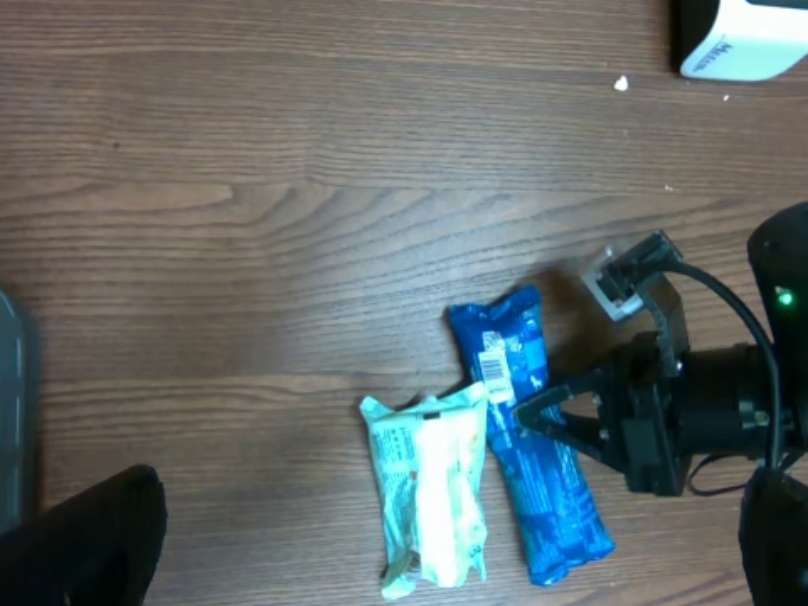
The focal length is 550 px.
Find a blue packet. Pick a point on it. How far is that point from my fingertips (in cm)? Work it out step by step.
Where the fingertips would meet: at (440, 498), depth ≈ 9.5 cm
Blue packet: at (497, 329), depth ≈ 35.0 cm
Forward = object depth − fingertip depth = 35.0 − 9.5 = 25.5 cm
Right of the fingertips ≈ 3.4 cm
Down from the fingertips ≈ -1.8 cm
Distance = √(forward² + right² + down²) = √(25.5² + 3.4² + (-1.8)²) = 25.8 cm
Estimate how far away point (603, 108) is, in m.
0.403
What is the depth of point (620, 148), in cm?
40.4
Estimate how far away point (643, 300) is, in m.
0.288
